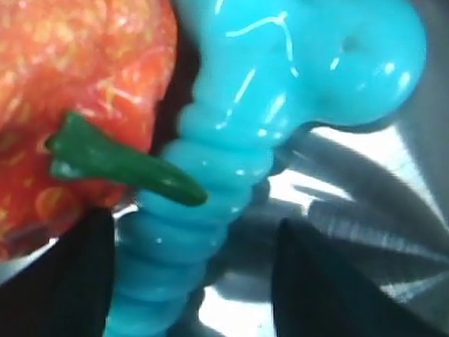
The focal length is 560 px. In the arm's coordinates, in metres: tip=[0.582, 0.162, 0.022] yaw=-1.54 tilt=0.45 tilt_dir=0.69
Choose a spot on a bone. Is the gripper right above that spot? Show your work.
Bone: pixel (217, 158)
Where the gripper would land: (189, 272)
Gap right in the image ≈ 0.007 m
Gap up in the image ≈ 0.025 m
Image right, in the arm's axes = (cos(yaw), sin(yaw)) = (cos(-1.54), sin(-1.54)) = (0.031, -1.000)
Image up, in the arm's axes = (-sin(yaw), cos(yaw)) = (1.000, 0.031)
Move = gap right · image right + gap up · image up = 0.007 · (0.031, -1.000) + 0.025 · (1.000, 0.031) = (0.025, -0.006) m
New position = tip + move = (0.582, 0.162) + (0.025, -0.006) = (0.607, 0.156) m
Distance to move = √(0.025² + (-0.006)²) = 0.026 m
Lined up (within 0.02 m)? 0.026 ≥ 0.02, so no
